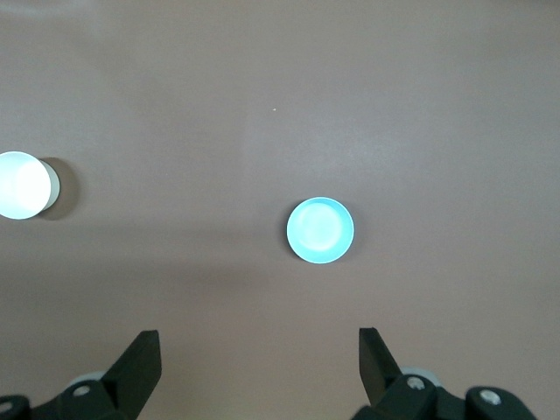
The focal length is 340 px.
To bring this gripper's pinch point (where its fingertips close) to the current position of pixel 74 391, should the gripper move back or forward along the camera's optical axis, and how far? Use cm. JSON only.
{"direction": "back", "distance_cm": 6.2}

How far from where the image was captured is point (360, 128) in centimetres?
63.9

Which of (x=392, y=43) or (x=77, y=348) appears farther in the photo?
(x=77, y=348)

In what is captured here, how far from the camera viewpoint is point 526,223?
65.2 cm

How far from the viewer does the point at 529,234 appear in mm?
654

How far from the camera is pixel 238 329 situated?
66.9 centimetres

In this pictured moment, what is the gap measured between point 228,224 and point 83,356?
0.398 m

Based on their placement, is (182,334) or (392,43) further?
(182,334)

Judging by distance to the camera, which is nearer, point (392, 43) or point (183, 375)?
point (392, 43)

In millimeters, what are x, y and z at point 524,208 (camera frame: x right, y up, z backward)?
(470, 5, -650)

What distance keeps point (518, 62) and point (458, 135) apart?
172 millimetres

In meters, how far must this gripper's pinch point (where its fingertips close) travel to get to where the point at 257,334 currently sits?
0.539

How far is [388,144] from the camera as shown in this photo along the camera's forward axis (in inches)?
25.25

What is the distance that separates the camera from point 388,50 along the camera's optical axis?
628 mm

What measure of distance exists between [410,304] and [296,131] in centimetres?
40.5

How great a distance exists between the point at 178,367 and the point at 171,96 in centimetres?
53.0

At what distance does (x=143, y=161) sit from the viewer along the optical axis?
64.4cm

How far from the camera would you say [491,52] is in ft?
2.061

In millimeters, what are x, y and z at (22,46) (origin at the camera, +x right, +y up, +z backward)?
(-486, 308, -628)

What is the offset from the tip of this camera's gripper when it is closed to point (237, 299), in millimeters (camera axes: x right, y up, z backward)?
(-77, -113, -500)

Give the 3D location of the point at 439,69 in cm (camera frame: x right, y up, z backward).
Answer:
(29.6, 26.6, -63.1)

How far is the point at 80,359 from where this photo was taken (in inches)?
26.48

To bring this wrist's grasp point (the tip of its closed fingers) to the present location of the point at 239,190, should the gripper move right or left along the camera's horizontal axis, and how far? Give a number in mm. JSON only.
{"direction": "left", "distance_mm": 71}

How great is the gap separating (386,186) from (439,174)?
0.344 ft

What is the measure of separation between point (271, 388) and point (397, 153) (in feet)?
1.723
